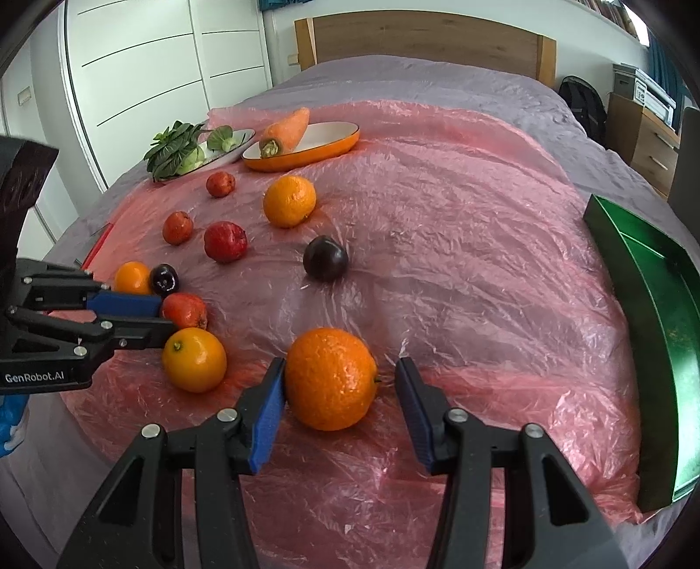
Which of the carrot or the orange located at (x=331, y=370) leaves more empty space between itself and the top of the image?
The orange
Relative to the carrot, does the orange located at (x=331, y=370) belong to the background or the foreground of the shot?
The foreground
